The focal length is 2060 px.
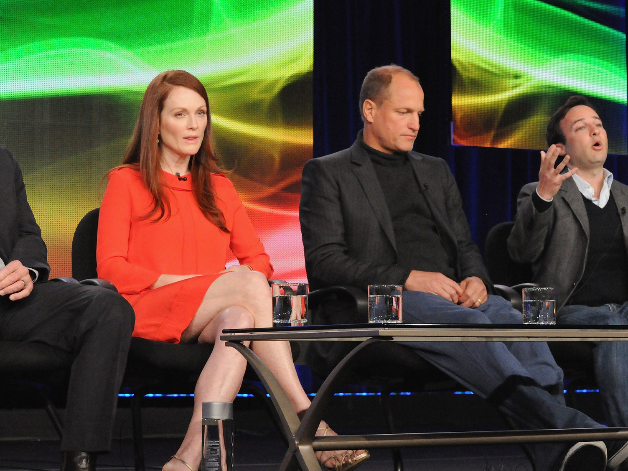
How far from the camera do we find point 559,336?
174 inches

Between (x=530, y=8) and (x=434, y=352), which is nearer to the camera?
(x=434, y=352)

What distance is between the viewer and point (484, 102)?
445 inches

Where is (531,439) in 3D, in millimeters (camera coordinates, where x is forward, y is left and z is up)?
(4488, -474, -446)

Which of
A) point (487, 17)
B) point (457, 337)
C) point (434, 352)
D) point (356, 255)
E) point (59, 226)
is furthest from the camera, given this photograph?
point (487, 17)

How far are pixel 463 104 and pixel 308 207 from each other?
15.6 feet

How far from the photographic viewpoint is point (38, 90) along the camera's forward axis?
9527 millimetres

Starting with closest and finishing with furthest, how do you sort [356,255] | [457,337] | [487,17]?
[457,337]
[356,255]
[487,17]

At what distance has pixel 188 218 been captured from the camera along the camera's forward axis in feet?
19.7

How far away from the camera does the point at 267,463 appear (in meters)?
8.05

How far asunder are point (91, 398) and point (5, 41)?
4.97 metres

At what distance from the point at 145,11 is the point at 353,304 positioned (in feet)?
14.9

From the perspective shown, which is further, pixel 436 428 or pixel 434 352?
pixel 436 428

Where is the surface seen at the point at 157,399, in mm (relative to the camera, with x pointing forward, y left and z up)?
(10397, 793, -832)

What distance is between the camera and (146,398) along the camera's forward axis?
33.7 ft

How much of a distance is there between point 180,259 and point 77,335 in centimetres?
106

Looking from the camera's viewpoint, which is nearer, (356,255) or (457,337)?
(457,337)

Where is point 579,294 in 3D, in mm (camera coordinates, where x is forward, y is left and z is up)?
(7071, -912, -204)

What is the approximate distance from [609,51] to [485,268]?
5386 mm

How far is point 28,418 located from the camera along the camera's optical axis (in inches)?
390

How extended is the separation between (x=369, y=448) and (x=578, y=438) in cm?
59

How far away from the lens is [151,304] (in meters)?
5.46

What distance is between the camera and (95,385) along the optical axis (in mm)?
4725
